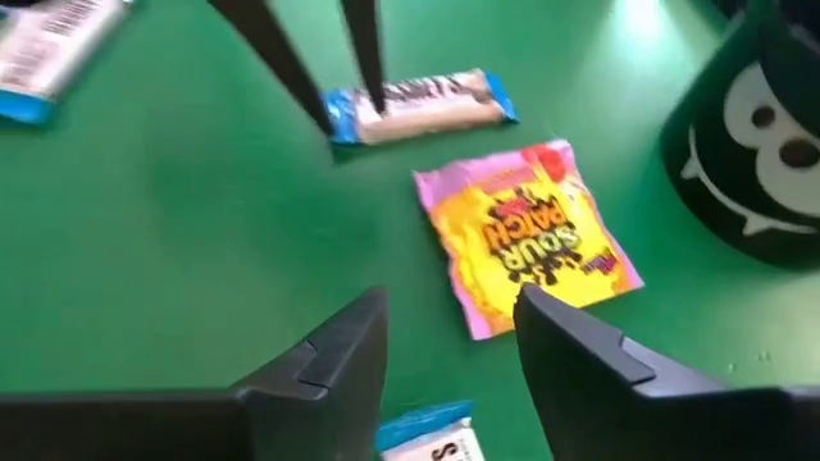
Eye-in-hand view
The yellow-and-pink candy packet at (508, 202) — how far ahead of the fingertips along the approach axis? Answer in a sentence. Along the tool axis, the yellow-and-pink candy packet at (508, 202) sits beyond the tool tip by 0.069 m.
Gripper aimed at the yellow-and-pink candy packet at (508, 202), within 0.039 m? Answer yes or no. yes
